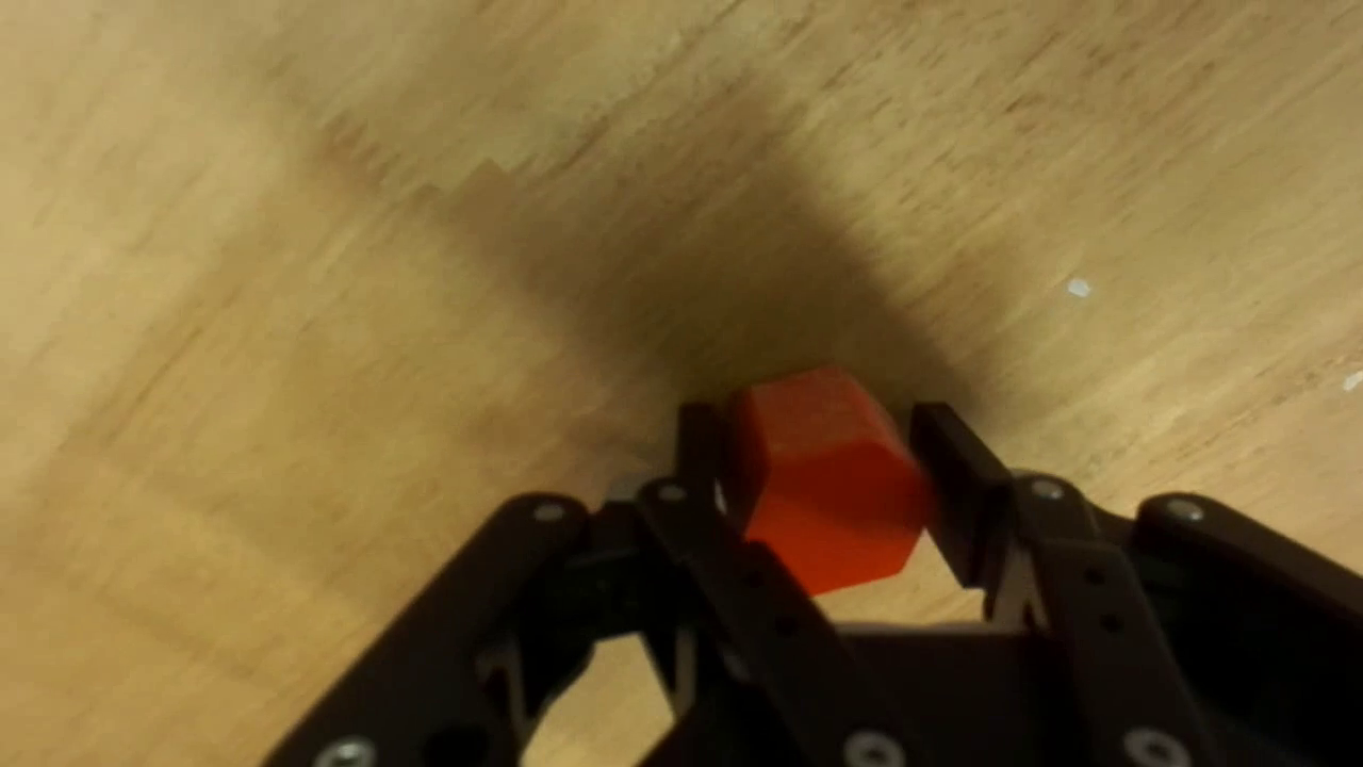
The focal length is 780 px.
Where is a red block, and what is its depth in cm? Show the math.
Pixel: (831, 499)
Endpoints: (797, 374), (853, 586)
Apparent size = sqrt((853 - 797)^2 + (586 - 374)^2) = 219 px
True size ≈ 4.3 cm
Depth = focal length * true size / apparent size = 780 * 4.3 / 219 = 15.3 cm
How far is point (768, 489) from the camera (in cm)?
13.7
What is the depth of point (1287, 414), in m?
0.18
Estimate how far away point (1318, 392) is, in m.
0.18
